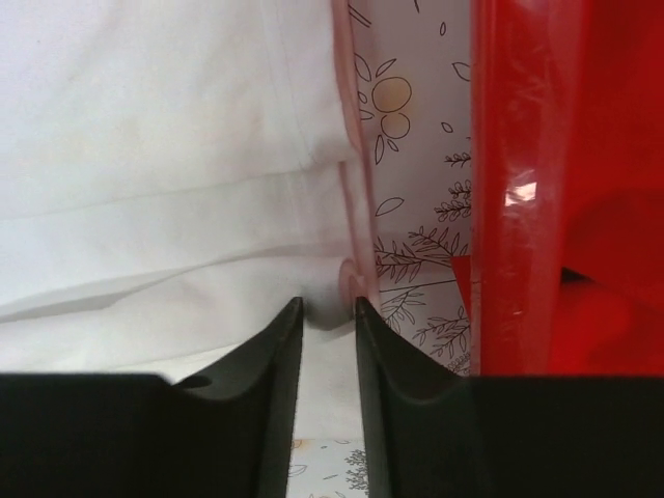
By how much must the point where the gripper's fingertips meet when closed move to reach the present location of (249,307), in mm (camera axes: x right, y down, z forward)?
(-31, 2, 12)

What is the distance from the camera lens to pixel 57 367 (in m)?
0.180

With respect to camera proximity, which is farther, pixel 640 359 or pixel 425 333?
pixel 425 333

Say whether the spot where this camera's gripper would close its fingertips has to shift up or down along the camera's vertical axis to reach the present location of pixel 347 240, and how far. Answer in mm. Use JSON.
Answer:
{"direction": "up", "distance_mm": 24}

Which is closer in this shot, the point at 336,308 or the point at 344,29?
the point at 344,29

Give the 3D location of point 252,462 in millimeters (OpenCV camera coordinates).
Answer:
(-12, 32, 62)

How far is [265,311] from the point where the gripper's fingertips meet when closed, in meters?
0.028

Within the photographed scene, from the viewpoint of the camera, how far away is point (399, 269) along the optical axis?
6.44 inches

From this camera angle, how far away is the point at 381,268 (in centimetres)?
16.4

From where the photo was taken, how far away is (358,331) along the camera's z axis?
0.427 feet

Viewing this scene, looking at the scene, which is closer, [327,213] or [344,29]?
[344,29]

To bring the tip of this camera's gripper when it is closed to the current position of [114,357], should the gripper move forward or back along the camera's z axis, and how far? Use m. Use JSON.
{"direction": "forward", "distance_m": 0.025}

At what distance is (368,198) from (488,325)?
0.081 m

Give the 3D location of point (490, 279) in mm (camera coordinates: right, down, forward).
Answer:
(29, 5, 74)

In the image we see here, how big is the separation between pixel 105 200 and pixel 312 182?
0.083 meters

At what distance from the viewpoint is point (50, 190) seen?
158 mm

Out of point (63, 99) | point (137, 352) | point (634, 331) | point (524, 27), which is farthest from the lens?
point (137, 352)

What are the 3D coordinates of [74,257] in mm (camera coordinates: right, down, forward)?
(-110, 2, 172)

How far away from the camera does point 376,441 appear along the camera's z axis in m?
0.078

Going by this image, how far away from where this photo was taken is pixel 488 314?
7.8 centimetres

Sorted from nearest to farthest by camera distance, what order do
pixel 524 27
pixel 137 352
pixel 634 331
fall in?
1. pixel 524 27
2. pixel 634 331
3. pixel 137 352

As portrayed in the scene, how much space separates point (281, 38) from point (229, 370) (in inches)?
4.03

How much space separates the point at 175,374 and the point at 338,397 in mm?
74

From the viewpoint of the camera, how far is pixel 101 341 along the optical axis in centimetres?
17.2

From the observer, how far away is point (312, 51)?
0.129m

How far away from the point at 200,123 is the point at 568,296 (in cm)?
13.2

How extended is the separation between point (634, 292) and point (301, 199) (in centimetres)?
10.8
